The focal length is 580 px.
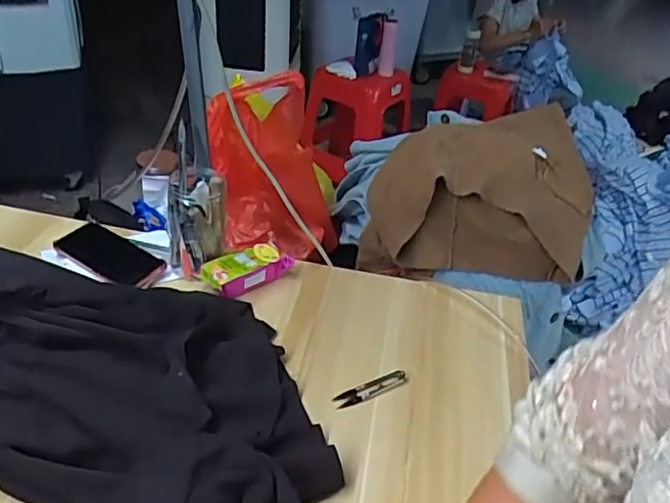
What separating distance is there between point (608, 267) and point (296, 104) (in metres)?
1.394

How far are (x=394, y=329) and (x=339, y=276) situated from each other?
0.137m

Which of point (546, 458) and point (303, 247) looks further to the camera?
point (303, 247)

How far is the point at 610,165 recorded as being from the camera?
2213 millimetres

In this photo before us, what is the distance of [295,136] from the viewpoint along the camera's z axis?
1.056m

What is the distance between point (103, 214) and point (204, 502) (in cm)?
70.1

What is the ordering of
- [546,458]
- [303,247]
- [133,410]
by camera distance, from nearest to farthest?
[546,458]
[133,410]
[303,247]

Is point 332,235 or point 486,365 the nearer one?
point 486,365

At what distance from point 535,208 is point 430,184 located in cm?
18.3

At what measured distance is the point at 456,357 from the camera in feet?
2.604

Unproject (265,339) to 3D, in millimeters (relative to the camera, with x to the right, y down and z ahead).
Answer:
(-93, 118, 776)

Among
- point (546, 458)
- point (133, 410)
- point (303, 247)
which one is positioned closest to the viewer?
point (546, 458)

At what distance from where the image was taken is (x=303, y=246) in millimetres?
1083

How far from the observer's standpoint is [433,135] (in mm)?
999

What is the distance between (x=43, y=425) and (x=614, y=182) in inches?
80.97

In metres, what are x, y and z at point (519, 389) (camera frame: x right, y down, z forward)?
(0.242, 0.180, 0.756)

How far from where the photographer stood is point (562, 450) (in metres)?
0.345

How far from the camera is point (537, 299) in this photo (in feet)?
3.385

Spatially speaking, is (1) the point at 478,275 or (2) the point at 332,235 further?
(2) the point at 332,235

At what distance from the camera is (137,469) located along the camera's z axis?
576mm

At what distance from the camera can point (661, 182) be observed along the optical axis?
1992 millimetres

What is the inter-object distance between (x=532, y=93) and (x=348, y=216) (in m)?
1.942

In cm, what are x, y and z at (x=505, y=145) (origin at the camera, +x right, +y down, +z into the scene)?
(29.1, -18.1, 98.8)
